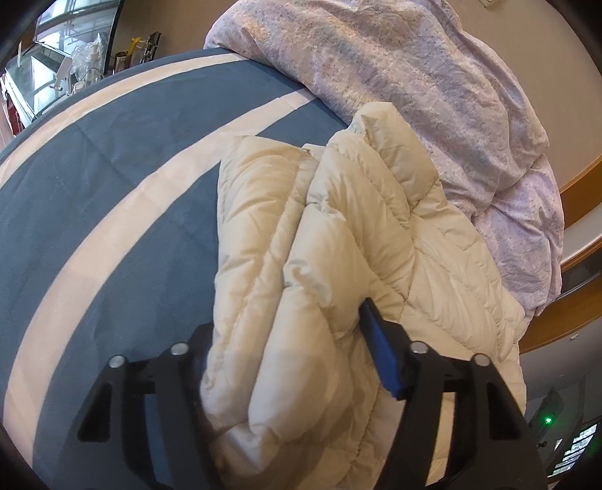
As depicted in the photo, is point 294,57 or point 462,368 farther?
point 294,57

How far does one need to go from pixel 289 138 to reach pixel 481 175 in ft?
1.229

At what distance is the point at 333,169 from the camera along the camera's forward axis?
127 millimetres

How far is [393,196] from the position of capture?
162 millimetres

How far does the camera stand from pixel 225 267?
0.320 ft

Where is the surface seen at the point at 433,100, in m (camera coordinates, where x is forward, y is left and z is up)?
(0.270, -0.213, 0.231)

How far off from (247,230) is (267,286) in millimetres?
28

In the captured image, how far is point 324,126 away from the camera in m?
0.281

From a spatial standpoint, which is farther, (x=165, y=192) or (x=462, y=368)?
(x=165, y=192)

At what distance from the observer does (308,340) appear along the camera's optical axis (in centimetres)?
8.1

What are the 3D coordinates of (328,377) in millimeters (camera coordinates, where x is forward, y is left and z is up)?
(82, -11, -53)

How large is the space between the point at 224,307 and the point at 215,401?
37 mm

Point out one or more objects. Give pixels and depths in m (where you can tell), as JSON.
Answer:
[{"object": "cluttered shelf", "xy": [86, 68]}, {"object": "cream quilted puffer jacket", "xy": [338, 234], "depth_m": 0.104}, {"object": "rumpled lilac duvet", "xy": [414, 75], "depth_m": 0.258}]

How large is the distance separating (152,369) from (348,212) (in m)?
0.117

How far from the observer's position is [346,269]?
4.07 inches

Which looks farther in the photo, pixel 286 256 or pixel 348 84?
pixel 348 84

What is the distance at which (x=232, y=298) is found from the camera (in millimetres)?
88

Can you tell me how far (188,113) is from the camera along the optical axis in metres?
0.165
